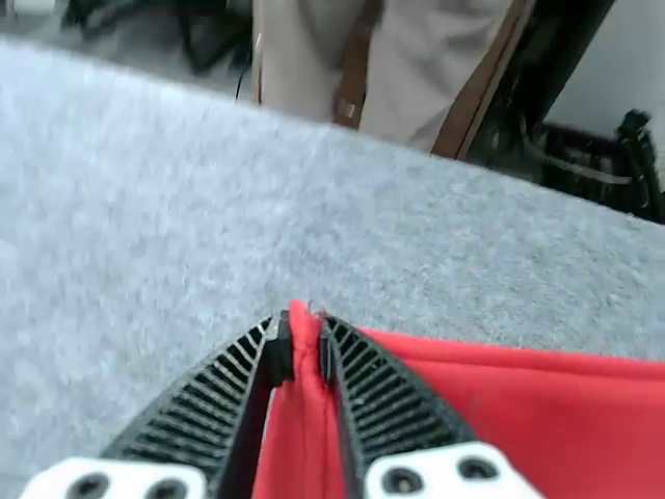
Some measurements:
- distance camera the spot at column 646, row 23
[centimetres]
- Roughly 102.8 cm from the viewpoint.
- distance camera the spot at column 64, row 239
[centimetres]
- Roughly 29.1 cm from the viewpoint.
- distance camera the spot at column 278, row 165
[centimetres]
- Roughly 33.8 cm from the viewpoint.
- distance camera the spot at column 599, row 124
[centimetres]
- Roughly 123.7 cm from the viewpoint.
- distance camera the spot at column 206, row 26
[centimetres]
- Roughly 154.2 cm from the viewpoint.
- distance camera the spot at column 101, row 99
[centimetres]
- Roughly 38.4 cm from the viewpoint.
